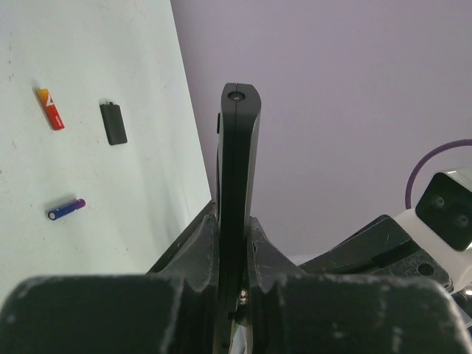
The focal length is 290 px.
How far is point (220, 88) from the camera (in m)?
0.760
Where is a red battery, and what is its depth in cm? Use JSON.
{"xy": [45, 97], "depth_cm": 29.5}
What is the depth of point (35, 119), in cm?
28.8
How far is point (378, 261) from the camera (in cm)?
18.0
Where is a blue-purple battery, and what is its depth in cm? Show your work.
Position in the image: (57, 213)
Edges: (48, 217), (85, 202)
Size in pixels = √((85 - 48)² + (217 - 202)²) = 40 px
Real size ≈ 4.1 cm
Depth = focal length × real size / size in pixels = 290 × 4.1 / 40 = 29.7 cm
